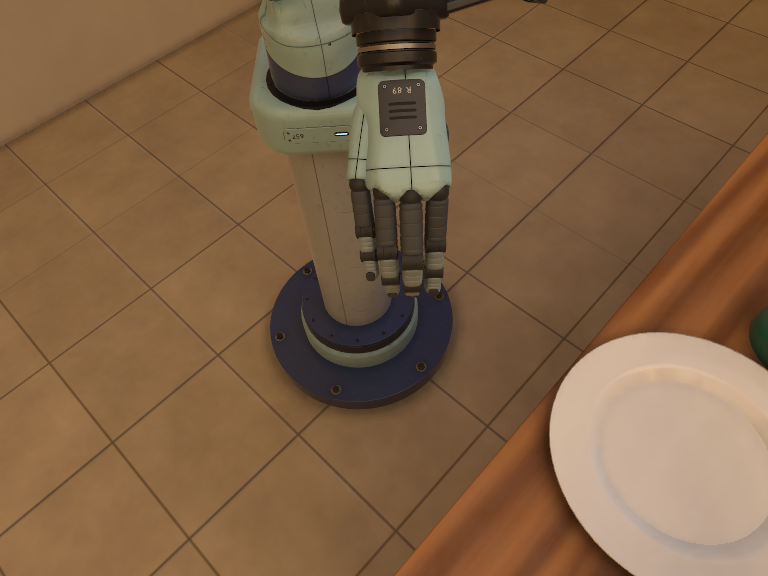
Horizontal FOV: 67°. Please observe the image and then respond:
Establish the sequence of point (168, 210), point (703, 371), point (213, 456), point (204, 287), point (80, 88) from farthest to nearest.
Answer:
point (80, 88), point (168, 210), point (204, 287), point (213, 456), point (703, 371)

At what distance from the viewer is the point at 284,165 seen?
191.5 cm

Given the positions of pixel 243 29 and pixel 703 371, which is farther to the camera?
pixel 243 29

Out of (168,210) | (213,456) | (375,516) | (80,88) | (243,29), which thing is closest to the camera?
(375,516)

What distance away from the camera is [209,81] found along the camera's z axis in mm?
2199

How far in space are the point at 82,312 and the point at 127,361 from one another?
0.233 meters

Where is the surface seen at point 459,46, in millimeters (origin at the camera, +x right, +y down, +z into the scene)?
(294, -940, 2242)

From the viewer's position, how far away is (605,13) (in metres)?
2.317

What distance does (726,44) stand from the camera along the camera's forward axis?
7.087 feet

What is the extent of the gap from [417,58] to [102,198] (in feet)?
5.720

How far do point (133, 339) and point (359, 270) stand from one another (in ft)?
2.433

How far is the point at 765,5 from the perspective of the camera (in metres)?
2.290

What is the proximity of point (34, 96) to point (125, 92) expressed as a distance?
0.303 m

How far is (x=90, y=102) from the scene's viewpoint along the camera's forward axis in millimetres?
2164

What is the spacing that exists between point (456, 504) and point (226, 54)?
219.9 centimetres

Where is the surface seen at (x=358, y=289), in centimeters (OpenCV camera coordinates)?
(-5.6, 0.3, 126.0)

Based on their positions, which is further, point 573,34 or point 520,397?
point 573,34

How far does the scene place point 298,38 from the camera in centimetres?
76.8

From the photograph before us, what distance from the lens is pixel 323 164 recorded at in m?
0.956

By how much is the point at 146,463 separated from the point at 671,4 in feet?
8.265

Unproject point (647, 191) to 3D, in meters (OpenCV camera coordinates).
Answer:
(0.808, -0.296, 1.765)

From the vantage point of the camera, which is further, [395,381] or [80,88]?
[80,88]

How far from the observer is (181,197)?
1.856 meters
